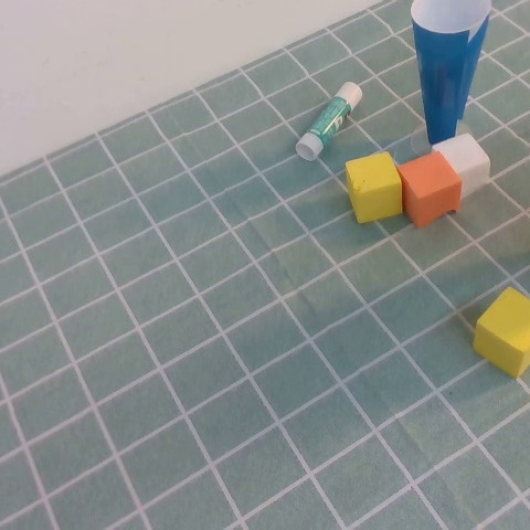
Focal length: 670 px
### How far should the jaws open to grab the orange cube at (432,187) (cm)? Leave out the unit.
4.2

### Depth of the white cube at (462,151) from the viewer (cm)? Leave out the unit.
51.2

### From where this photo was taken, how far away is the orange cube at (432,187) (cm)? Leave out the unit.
48.6

